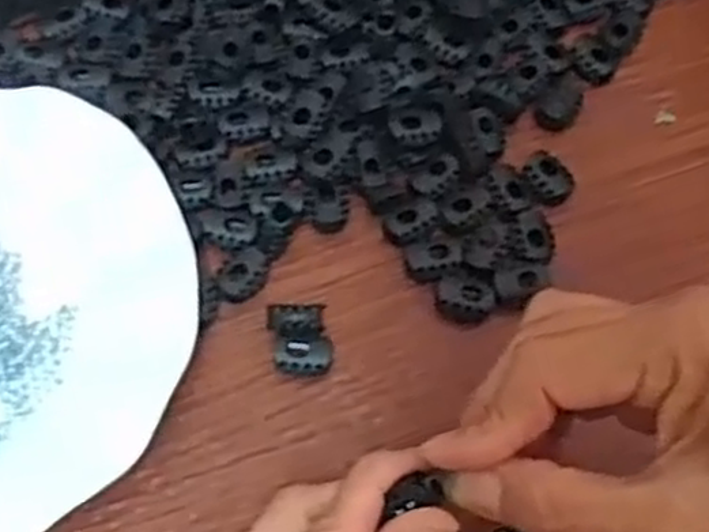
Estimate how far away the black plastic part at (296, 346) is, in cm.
36.8
